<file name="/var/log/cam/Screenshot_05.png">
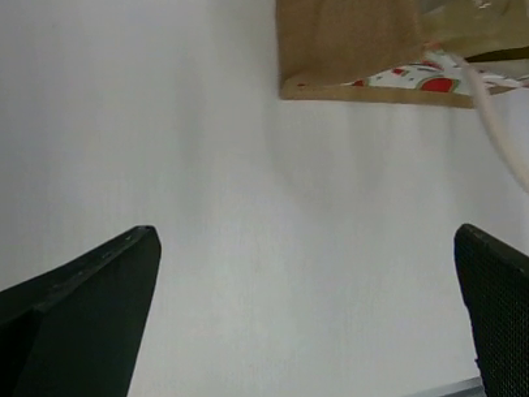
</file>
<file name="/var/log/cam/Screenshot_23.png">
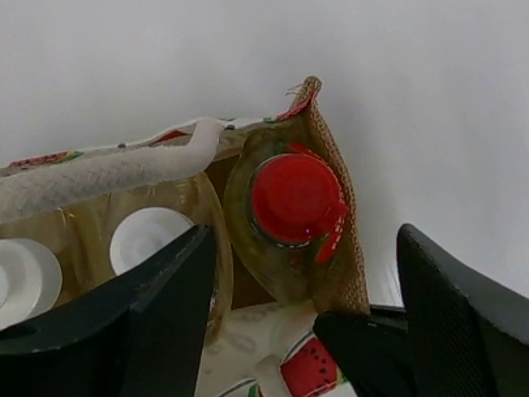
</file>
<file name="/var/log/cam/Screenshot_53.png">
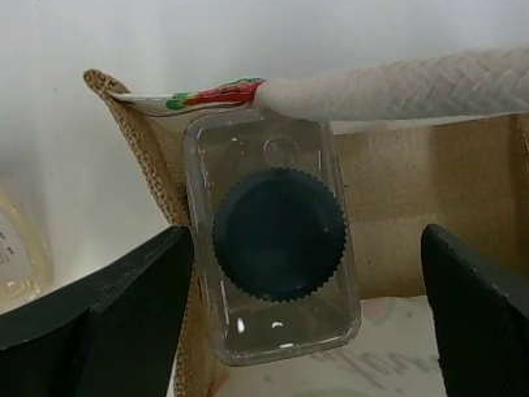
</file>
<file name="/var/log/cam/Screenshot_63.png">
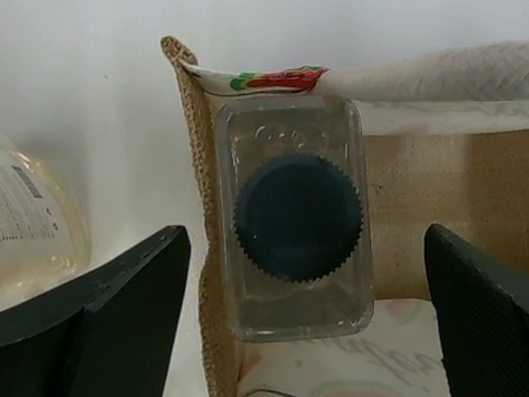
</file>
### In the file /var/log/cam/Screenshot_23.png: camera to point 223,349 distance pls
25.0 centimetres

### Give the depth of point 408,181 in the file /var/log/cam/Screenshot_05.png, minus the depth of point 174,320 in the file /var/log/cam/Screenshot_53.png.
32.8 centimetres

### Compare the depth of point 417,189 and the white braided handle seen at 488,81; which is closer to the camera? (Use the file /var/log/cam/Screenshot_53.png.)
the white braided handle seen at 488,81

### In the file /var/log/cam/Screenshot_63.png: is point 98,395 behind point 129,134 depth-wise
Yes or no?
no

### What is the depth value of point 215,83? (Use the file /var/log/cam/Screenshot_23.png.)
37.1 centimetres

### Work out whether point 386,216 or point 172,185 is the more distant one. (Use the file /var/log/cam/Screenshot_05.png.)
point 386,216

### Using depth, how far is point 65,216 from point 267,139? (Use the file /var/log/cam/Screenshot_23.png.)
8.9 centimetres

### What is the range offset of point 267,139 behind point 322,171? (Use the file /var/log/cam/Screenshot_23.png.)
5.6 centimetres

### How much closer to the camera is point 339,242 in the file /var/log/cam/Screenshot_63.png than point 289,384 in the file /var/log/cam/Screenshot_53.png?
7.4 centimetres

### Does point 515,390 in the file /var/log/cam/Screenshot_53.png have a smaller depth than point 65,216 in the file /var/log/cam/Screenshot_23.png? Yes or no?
yes

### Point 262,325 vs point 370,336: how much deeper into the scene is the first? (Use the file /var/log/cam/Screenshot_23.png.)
4.5 centimetres

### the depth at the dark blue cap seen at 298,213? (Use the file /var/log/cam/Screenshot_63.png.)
13.8 centimetres

